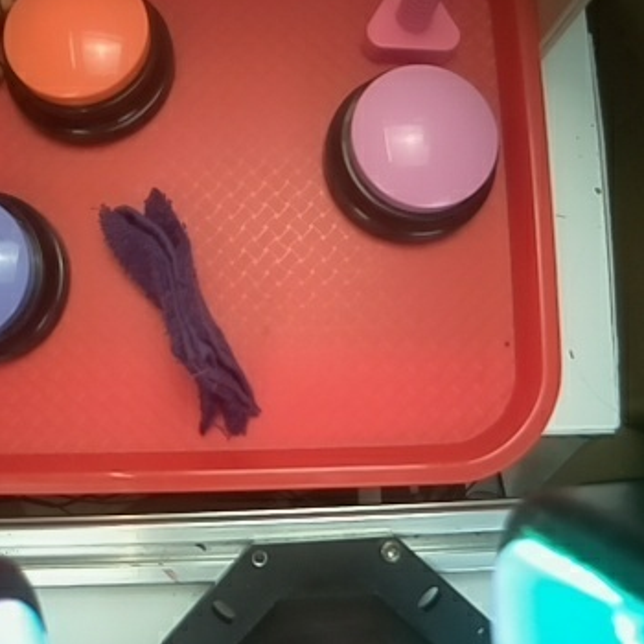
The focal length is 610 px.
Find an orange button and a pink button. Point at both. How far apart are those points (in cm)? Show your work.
Orange button: at (85, 45), depth ≈ 25.9 cm
Pink button: at (414, 146), depth ≈ 26.9 cm
Difference across the image ≈ 15.2 cm
Depth difference = 26.9 - 25.9 = 1.0 cm
Straight-line distance = √(difference across the image² + depth difference²) = √(15.2² + 1.0²) = 15.2 cm
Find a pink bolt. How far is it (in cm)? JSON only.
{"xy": [420, 6], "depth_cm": 26.8}
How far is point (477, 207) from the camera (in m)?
0.286
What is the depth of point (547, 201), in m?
0.290
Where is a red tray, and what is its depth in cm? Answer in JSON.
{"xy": [527, 201], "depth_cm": 29.1}
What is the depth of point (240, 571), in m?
0.265
